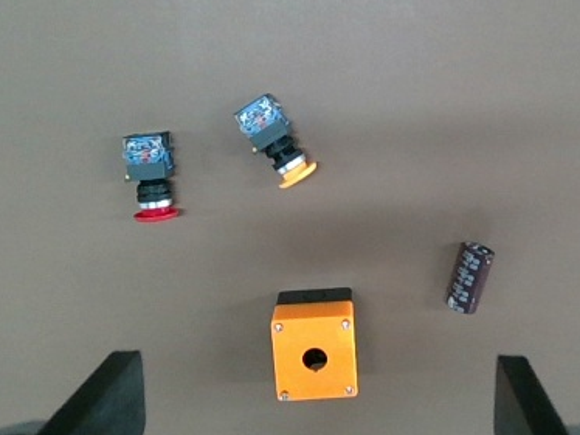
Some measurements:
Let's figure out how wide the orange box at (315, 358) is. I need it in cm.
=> 7.0 centimetres
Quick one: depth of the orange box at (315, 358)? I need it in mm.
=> 557 millimetres
